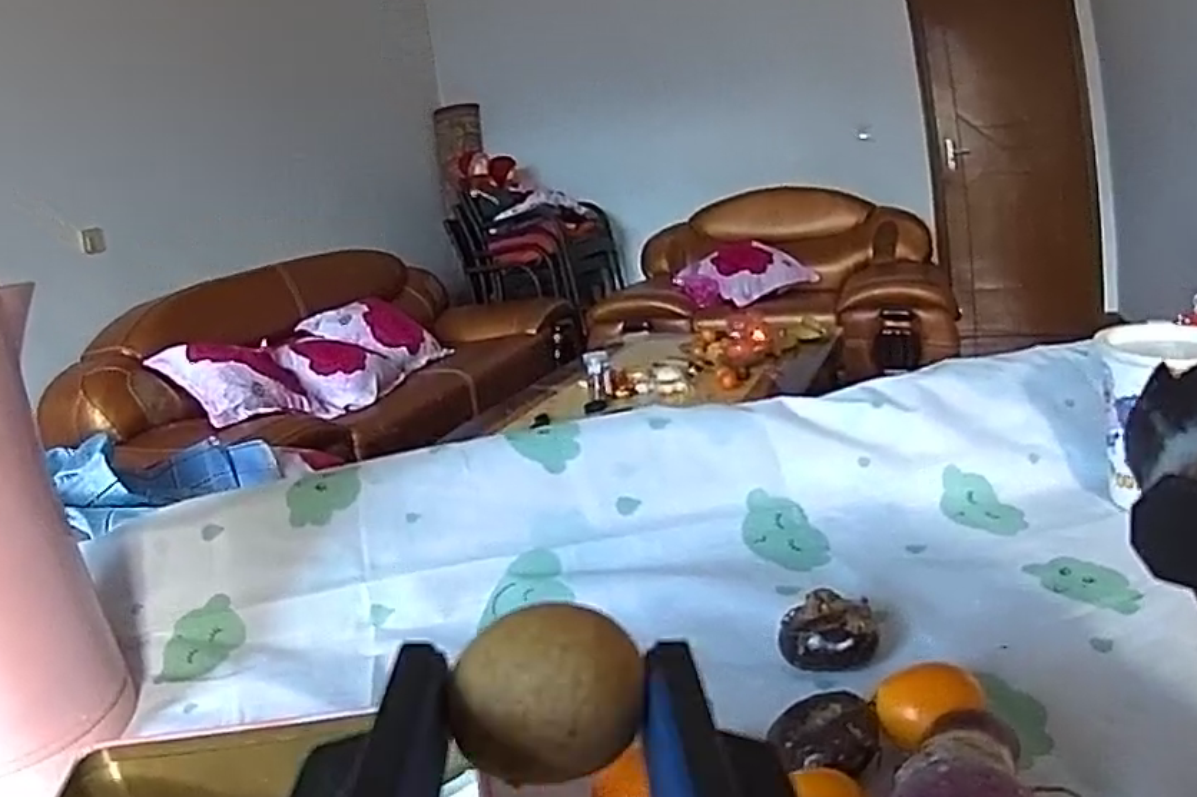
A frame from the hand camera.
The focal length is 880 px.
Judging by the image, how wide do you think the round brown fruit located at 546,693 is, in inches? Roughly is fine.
1 inch.
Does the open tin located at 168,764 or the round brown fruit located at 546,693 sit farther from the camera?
The open tin.
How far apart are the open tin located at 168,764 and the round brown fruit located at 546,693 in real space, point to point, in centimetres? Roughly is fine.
24 centimetres.
